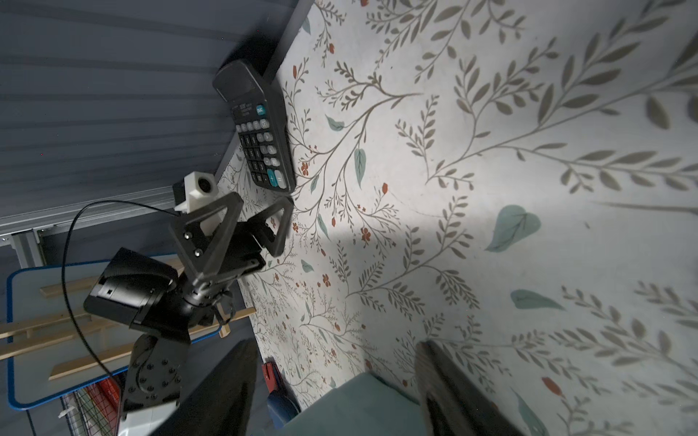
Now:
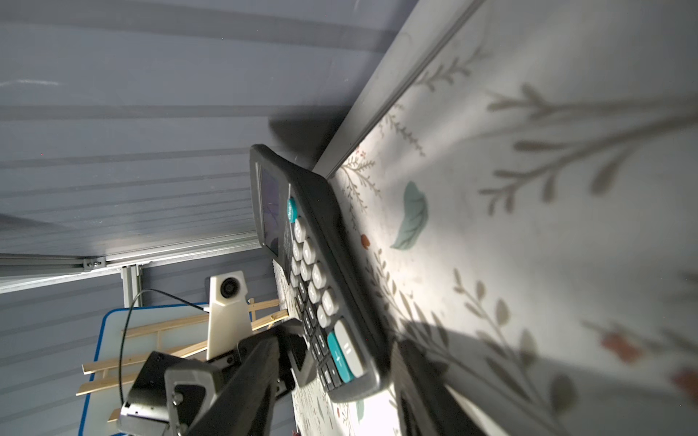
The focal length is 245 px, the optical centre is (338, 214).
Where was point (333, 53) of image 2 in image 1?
out of view
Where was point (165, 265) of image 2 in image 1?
[76, 229]
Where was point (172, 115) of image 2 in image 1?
out of view
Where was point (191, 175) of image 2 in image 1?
[172, 10]
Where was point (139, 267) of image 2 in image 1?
[37, 233]
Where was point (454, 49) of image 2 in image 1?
out of view
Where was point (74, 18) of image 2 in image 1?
out of view
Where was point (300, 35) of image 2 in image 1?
out of view
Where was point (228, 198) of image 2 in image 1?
[187, 84]
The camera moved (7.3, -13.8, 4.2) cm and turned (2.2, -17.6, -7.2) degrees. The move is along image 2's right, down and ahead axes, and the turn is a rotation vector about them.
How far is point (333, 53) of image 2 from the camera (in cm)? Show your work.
Same point in image 1: out of view, so can't triangulate
Estimated depth ≈ 9.4 cm
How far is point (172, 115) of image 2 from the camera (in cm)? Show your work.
Same point in image 1: out of view, so can't triangulate
Estimated depth ≈ 11.5 cm
